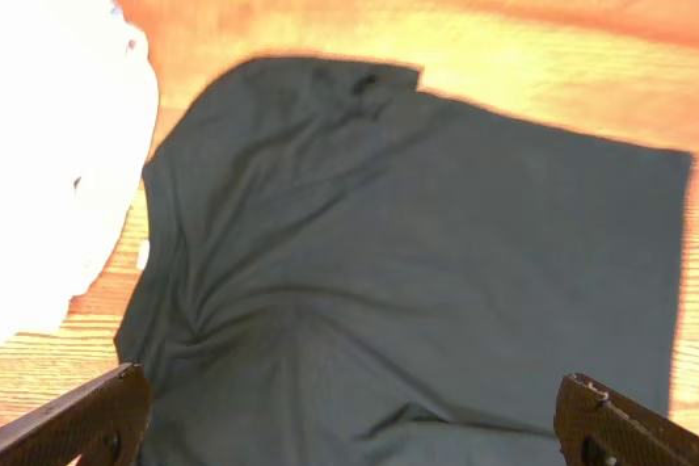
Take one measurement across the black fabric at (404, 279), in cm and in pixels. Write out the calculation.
Actual size ~ 60.3 cm
Edges: (150, 258), (677, 302)
Apparent size = sqrt((677 - 150)**2 + (302 - 258)**2) = 529 px
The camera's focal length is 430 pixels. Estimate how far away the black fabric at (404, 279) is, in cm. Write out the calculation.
Depth = focal length * actual size / apparent size = 430 * 60.3 / 529 = 49.0 cm
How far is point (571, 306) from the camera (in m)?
0.489
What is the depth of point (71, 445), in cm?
7.1
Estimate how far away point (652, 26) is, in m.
0.537
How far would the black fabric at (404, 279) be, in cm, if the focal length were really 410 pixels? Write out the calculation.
Depth = focal length * actual size / apparent size = 410 * 60.3 / 529 = 46.7 cm
